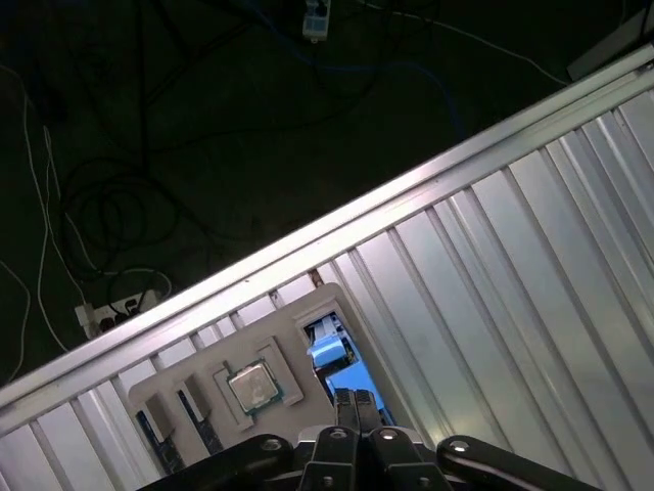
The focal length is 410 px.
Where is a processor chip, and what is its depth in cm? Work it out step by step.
Pixel: (252, 386)
Endpoints: (244, 370), (264, 405)
Apparent span = sqrt((264 - 244)^2 + (405 - 370)^2) = 40 px
Actual span: about 3.5 cm
Depth = focal length * actual span / apparent span = 410 * 3.5 / 40 = 35.9 cm
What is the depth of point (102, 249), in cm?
118.9
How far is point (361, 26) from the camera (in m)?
1.21
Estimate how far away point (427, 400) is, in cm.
36.2
